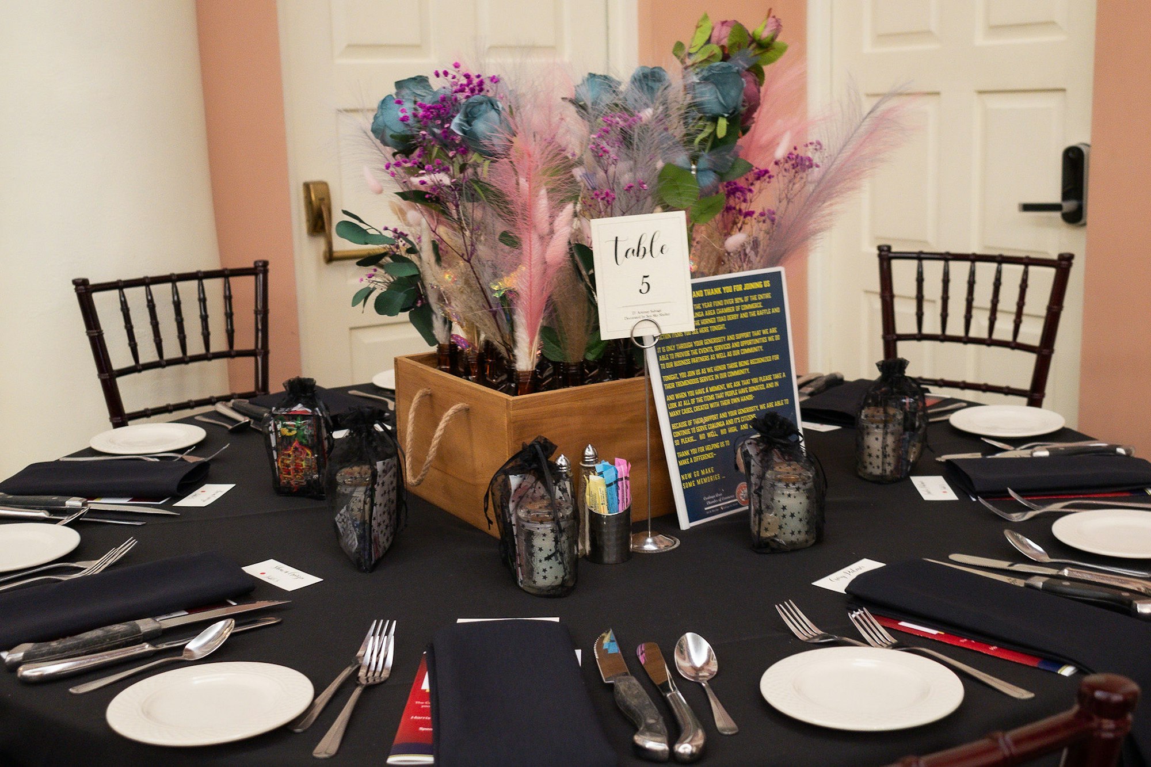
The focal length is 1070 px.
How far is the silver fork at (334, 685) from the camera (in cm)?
92.6
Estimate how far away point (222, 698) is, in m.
0.915
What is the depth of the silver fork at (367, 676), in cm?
98.6
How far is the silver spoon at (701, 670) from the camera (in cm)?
99.1
